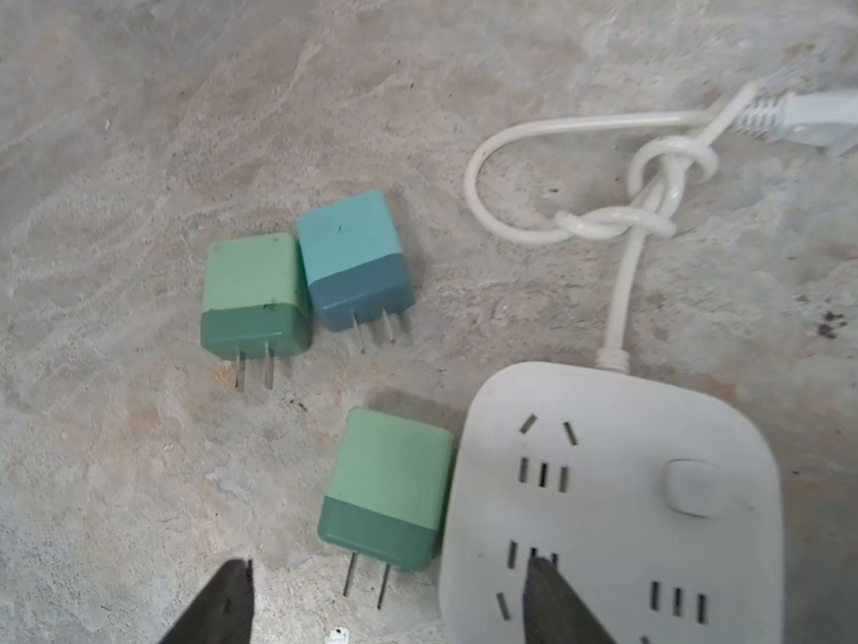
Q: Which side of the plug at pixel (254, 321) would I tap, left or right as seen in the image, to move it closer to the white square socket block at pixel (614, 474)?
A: left
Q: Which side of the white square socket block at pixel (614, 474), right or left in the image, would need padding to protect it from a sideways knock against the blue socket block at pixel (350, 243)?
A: left
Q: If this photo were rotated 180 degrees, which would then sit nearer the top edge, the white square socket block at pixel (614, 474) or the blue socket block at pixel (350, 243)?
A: the white square socket block
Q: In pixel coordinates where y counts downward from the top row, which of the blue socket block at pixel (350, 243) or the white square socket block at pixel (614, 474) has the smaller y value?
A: the blue socket block
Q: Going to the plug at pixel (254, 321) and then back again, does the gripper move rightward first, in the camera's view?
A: no
